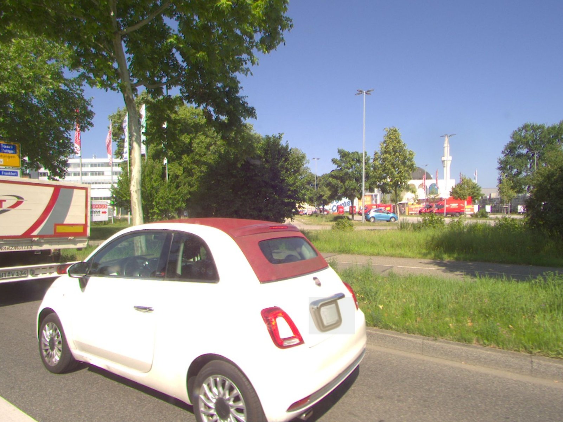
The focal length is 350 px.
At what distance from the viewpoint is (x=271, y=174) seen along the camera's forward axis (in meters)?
17.0

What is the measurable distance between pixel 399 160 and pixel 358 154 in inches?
681

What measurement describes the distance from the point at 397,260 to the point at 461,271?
2.30 metres

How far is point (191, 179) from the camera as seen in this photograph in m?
29.0

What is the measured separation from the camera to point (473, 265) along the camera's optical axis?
32.0 feet

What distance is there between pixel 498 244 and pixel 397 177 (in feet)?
30.1

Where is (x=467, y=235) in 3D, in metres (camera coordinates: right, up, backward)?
(6.71, -0.85, -12.36)

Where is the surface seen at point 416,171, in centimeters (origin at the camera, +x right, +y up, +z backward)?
(847, 240, -2154)

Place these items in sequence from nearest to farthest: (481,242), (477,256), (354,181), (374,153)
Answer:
(477,256), (481,242), (374,153), (354,181)

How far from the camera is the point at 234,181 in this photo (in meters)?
15.9

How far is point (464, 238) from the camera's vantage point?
11957 millimetres

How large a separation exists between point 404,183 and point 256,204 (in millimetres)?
9679

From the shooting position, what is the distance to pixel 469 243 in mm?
11735

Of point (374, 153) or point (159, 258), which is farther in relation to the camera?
point (374, 153)

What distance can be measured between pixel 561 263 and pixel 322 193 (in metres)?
45.7

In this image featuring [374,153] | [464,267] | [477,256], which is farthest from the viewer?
[374,153]

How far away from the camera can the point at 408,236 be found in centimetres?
1314

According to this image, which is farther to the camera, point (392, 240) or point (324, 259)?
point (392, 240)

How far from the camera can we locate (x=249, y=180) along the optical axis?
16334 millimetres

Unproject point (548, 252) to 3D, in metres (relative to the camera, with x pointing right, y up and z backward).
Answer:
(8.24, -1.24, -10.51)

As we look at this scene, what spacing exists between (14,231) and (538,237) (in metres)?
13.9

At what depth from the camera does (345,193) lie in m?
36.9

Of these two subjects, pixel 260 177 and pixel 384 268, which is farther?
pixel 260 177
